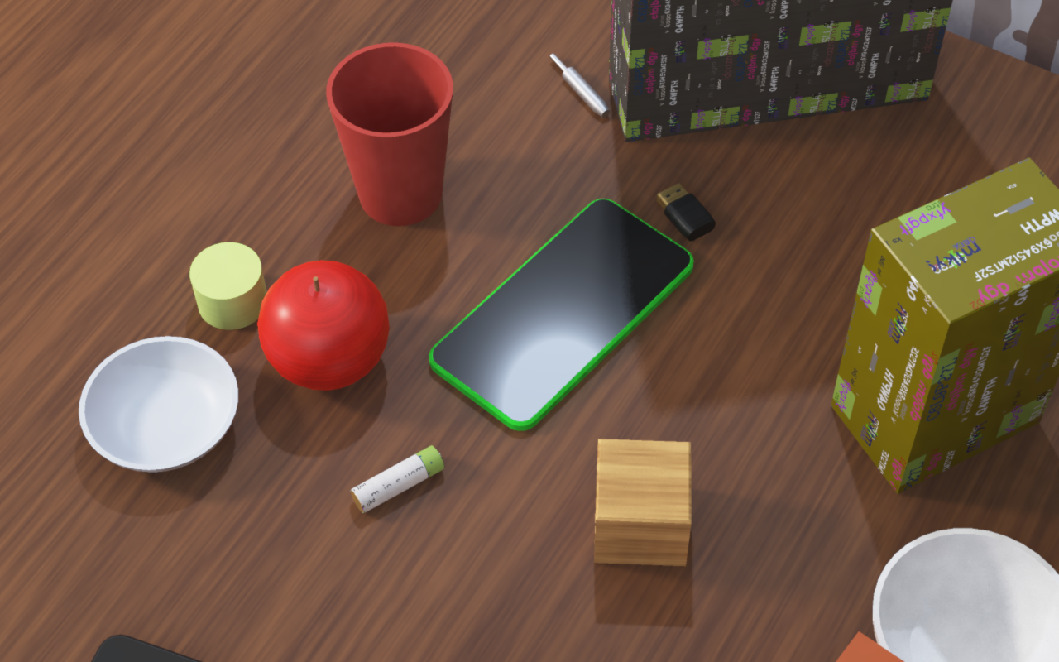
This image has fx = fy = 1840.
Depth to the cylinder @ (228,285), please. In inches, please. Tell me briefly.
The depth of the cylinder @ (228,285) is 40.2 inches.

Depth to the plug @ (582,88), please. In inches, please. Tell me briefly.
The depth of the plug @ (582,88) is 44.6 inches.

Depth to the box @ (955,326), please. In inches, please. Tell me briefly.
The depth of the box @ (955,326) is 33.5 inches.

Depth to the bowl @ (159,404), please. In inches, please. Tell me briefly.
The depth of the bowl @ (159,404) is 39.7 inches.

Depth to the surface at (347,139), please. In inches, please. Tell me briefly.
The depth of the surface at (347,139) is 40.2 inches.

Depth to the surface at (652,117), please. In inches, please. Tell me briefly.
The depth of the surface at (652,117) is 43.4 inches.

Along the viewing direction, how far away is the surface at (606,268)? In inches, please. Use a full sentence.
The distance from the camera to the surface at (606,268) is 41.4 inches.

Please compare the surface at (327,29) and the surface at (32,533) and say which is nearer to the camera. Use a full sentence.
Out of the surface at (327,29) and the surface at (32,533), closest to the camera is the surface at (32,533).

